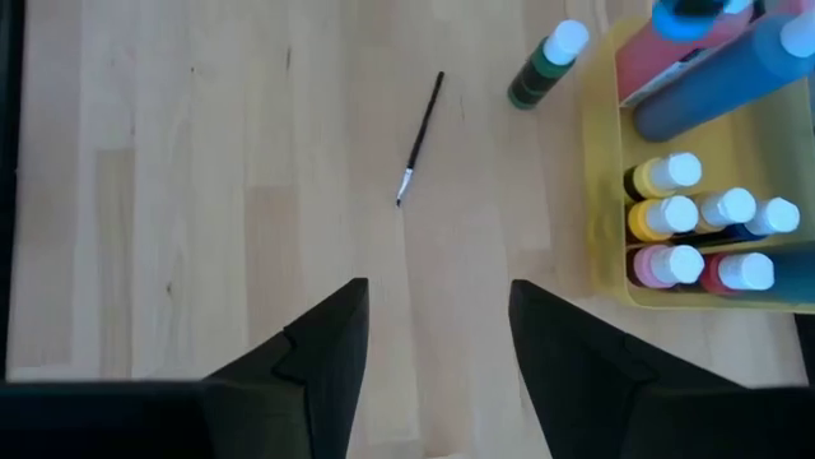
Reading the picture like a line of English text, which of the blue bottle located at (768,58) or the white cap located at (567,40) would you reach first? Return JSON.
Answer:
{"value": "the white cap"}
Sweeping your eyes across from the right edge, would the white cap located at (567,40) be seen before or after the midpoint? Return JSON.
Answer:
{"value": "before"}
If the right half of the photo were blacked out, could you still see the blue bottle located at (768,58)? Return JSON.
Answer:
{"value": "no"}
